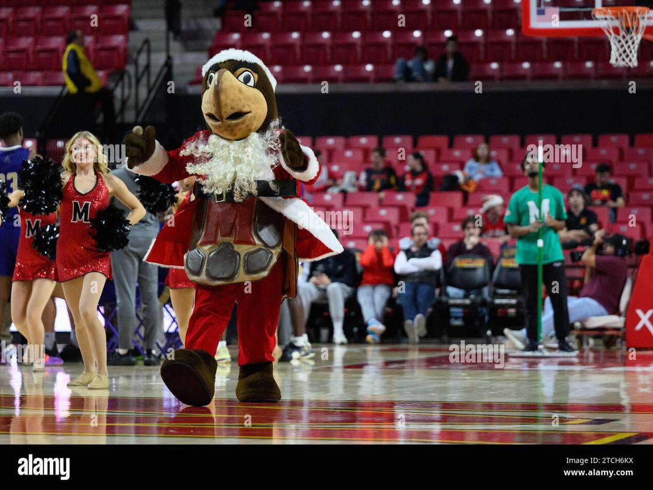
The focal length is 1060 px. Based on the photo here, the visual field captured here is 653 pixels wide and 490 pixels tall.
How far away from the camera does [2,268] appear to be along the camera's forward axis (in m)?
8.76

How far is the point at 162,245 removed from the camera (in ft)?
19.2

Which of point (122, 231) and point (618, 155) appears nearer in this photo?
point (122, 231)

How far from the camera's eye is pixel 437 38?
16064mm

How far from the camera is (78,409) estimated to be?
5.44 meters

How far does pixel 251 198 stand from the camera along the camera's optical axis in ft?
18.3

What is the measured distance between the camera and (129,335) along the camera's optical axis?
338 inches

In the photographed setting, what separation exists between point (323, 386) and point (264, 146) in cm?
177

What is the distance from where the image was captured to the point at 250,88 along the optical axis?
5.66m

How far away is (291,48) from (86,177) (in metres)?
9.73

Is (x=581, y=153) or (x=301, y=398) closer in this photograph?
(x=301, y=398)

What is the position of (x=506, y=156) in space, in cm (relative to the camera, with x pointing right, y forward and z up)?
(242, 1425, 118)

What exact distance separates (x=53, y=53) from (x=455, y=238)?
7.67 metres

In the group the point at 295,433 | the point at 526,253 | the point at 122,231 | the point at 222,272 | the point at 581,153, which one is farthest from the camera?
the point at 581,153

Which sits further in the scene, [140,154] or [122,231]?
[122,231]

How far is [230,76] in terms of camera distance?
558cm

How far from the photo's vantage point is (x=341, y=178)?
574 inches

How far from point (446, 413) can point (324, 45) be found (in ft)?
38.7

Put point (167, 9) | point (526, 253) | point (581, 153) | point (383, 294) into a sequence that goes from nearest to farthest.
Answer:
point (526, 253) → point (383, 294) → point (581, 153) → point (167, 9)

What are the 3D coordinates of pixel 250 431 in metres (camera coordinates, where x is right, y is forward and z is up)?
(-0.32, 4.44, -0.78)

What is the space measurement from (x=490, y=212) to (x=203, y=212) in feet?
24.4

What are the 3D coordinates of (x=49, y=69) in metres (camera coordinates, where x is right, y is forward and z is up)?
(-4.40, 16.82, 2.79)

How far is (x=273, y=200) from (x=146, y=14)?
13569 mm
